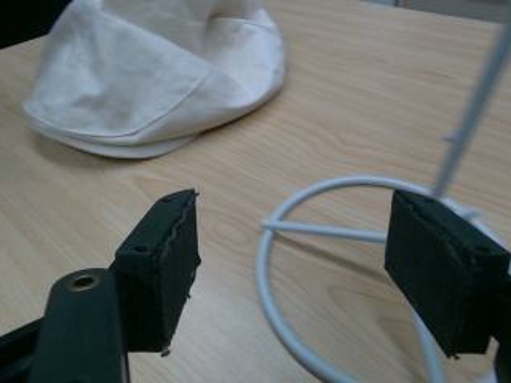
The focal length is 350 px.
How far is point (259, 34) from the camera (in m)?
0.337
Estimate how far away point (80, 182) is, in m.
0.246
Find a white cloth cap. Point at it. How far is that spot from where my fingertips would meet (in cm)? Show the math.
Where the fingertips would meet: pixel (290, 211), depth ≈ 11.2 cm
White cloth cap: pixel (160, 67), depth ≈ 25.6 cm
Forward = object depth − fingertip depth = 25.6 − 11.2 = 14.4 cm
Right of the fingertips ≈ -8.5 cm
Down from the fingertips ≈ -9.8 cm
Straight-line distance = √(forward² + right² + down²) = √(14.4² + (-8.5)² + (-9.8)²) = 19.4 cm
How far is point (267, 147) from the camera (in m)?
0.268
